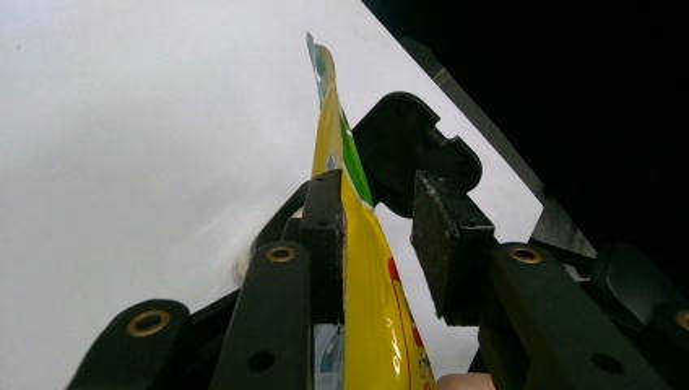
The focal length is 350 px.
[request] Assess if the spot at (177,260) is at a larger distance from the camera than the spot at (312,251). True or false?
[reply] True
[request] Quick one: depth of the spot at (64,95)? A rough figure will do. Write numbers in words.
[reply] Twenty-six centimetres
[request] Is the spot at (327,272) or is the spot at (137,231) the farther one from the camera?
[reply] The spot at (137,231)
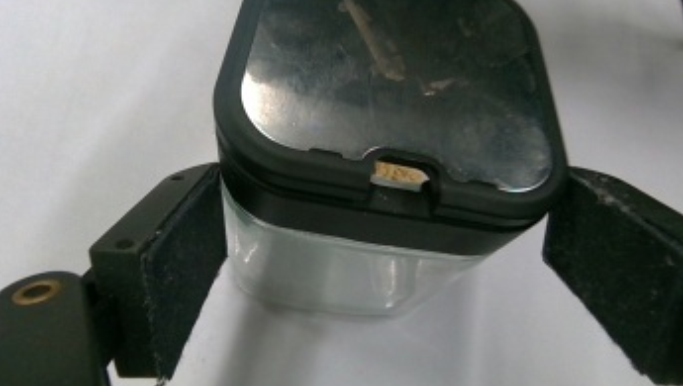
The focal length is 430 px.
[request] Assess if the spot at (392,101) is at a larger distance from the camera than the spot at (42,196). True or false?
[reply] False
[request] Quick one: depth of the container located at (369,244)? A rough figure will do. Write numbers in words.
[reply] Nine centimetres
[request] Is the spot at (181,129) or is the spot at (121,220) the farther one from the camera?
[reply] The spot at (181,129)
